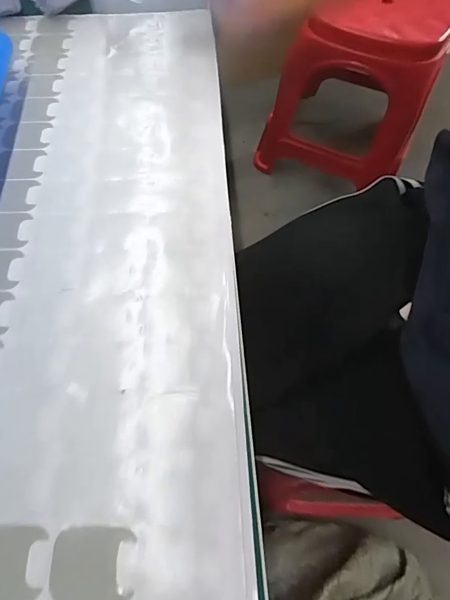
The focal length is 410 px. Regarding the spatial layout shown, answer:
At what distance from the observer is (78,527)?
0.612ft

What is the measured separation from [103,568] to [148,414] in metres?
0.058

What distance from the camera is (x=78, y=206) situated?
0.792ft

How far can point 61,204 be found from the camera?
241 millimetres

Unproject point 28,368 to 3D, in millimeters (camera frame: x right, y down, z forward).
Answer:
(-101, 33, 207)

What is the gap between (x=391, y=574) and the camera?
76.1 centimetres

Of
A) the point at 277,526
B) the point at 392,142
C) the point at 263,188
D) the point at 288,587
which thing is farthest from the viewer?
the point at 263,188

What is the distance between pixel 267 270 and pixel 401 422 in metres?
0.155

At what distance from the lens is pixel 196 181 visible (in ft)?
0.830

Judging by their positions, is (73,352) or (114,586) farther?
(73,352)

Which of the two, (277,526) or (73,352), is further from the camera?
(277,526)

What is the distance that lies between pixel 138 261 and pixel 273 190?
96.3cm

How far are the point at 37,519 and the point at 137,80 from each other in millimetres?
279

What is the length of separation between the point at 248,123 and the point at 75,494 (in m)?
1.164

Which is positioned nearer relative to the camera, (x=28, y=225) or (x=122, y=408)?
(x=122, y=408)

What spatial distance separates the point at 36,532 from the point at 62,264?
124 mm

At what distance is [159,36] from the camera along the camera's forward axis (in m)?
0.306

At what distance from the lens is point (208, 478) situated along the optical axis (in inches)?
7.73

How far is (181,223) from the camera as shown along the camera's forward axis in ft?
0.796

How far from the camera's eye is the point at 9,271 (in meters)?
0.224

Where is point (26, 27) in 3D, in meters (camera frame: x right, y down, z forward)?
(-0.172, -0.237, 0.300)

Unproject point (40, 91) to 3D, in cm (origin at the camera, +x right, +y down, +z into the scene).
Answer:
(-14.2, -16.0, 27.6)

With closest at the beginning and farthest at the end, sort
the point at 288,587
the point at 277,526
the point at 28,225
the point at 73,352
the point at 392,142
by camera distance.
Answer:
1. the point at 73,352
2. the point at 28,225
3. the point at 288,587
4. the point at 277,526
5. the point at 392,142
